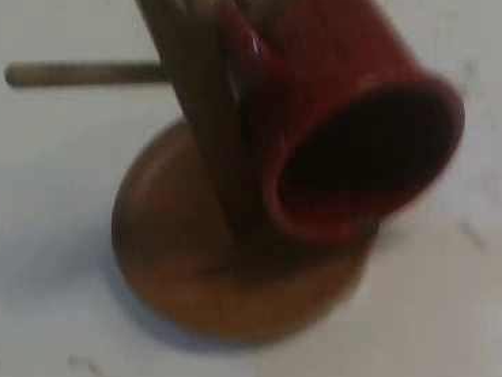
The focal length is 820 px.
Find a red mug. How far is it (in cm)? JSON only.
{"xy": [355, 128], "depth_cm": 42.7}
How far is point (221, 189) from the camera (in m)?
0.407
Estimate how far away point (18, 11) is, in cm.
55.5
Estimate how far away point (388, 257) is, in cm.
44.4
